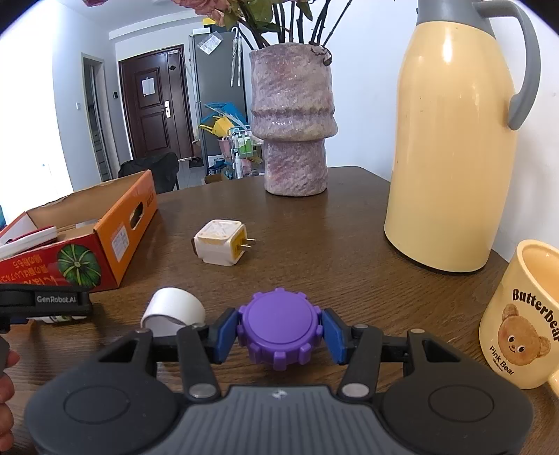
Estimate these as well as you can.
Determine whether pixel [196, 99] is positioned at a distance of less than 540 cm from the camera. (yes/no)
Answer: Yes.
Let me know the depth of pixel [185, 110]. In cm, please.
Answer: 375.5 cm.
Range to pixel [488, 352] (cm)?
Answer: 13.8 cm.
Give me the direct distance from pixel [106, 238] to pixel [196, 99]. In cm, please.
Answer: 282.3 cm.
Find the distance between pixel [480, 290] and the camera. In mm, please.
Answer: 204 mm.
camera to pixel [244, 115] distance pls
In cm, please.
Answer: 251.3 cm.
